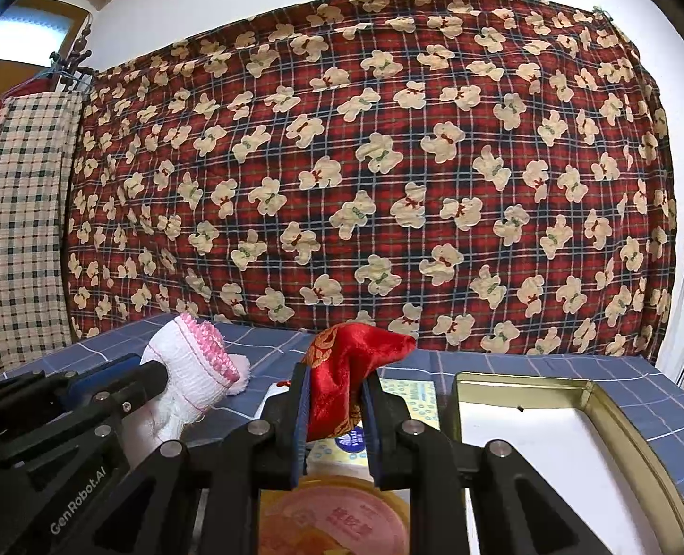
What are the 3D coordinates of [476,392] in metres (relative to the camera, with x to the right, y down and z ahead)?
(0.154, 0.127, 0.285)

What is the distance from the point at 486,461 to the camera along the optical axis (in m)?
0.06

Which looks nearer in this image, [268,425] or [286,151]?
[268,425]

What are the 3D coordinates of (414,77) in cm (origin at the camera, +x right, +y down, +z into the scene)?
(13.5, -37.2, 43.3)

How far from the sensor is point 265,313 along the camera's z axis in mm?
547

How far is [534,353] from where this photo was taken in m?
0.46

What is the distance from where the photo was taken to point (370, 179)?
17.97 inches

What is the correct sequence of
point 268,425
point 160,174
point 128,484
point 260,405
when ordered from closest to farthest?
1. point 128,484
2. point 268,425
3. point 260,405
4. point 160,174

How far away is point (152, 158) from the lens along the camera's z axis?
0.54 metres

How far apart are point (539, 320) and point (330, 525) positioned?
1.685ft

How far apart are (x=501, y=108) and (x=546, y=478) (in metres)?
0.53

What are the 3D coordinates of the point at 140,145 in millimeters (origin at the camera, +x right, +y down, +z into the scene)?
(-500, -344, 545)

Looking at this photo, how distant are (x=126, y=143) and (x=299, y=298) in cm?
64.4

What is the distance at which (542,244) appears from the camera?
433 millimetres

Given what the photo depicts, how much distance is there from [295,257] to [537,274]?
0.44m

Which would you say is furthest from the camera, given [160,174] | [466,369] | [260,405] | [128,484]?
[160,174]

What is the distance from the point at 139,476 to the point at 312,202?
1.536 feet

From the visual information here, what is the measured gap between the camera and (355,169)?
459 mm

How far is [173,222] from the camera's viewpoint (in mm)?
545

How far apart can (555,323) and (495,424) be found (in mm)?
317

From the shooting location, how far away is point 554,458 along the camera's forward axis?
182mm

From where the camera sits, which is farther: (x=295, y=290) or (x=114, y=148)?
(x=114, y=148)
